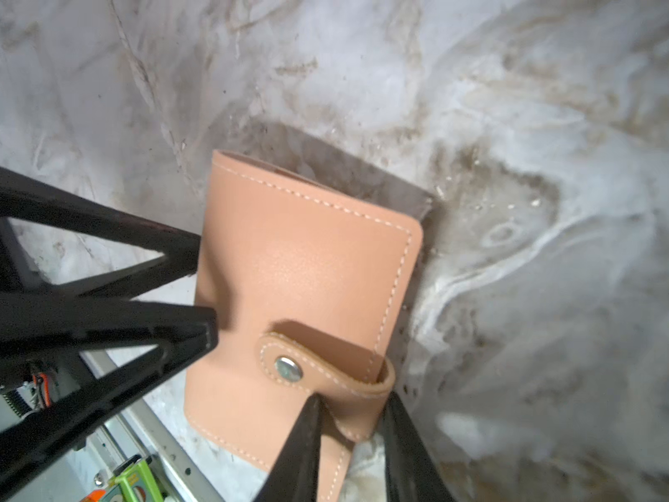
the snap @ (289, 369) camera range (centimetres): 8.9
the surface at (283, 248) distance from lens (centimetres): 8.6
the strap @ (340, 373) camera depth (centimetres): 8.3
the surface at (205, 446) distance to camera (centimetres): 16.0
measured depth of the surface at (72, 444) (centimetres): 8.3
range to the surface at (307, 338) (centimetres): 8.8
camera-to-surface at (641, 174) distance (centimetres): 5.6
